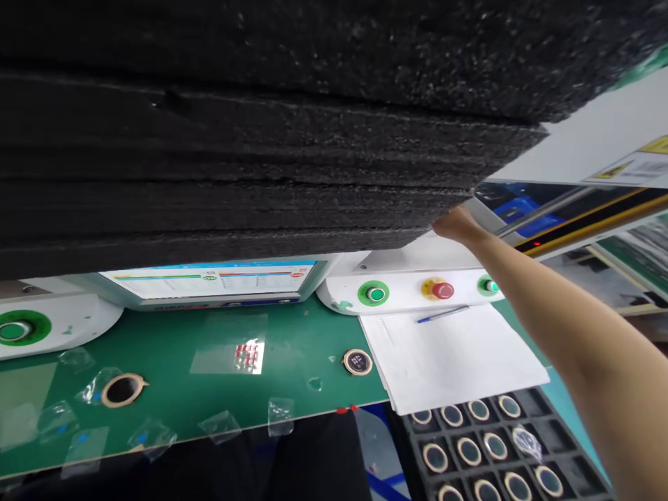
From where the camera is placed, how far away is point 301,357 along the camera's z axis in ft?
1.140

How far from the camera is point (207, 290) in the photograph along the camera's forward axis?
274 millimetres

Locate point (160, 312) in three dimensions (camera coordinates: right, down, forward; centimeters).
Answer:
(-28.2, 13.4, 31.8)

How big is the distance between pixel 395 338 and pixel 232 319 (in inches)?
11.50

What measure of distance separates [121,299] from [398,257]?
0.439 meters

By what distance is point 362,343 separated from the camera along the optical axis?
39.6cm

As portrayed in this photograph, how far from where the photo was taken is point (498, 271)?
0.325m

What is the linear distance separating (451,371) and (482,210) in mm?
444

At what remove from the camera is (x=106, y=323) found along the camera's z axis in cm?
27.4

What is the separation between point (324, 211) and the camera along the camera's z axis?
0.118m

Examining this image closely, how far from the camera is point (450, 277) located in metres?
0.490

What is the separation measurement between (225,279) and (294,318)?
0.186 metres

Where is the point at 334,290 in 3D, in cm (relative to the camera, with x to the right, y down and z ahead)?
(-0.2, 8.7, 37.0)

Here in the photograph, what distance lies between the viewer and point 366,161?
3.67 inches

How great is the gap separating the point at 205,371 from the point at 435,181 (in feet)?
1.311

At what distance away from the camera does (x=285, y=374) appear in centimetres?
32.5

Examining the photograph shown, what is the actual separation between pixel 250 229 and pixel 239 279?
0.175 metres

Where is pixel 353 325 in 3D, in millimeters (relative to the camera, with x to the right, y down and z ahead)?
(31, 180, 413)
